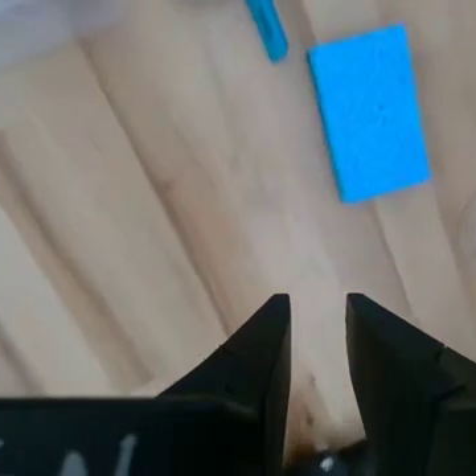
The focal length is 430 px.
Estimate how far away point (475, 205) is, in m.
0.326
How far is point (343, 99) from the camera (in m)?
0.277
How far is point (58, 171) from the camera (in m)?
0.276
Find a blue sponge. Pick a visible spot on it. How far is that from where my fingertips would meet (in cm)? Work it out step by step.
Where the fingertips would meet: pixel (322, 316), depth ≈ 11.0 cm
Blue sponge: pixel (362, 72), depth ≈ 27.4 cm
Forward = object depth − fingertip depth = 27.4 − 11.0 = 16.4 cm
Right of the fingertips ≈ 4.2 cm
Down from the fingertips ≈ -12.8 cm
Straight-line distance = √(forward² + right² + down²) = √(16.4² + 4.2² + (-12.8)²) = 21.2 cm
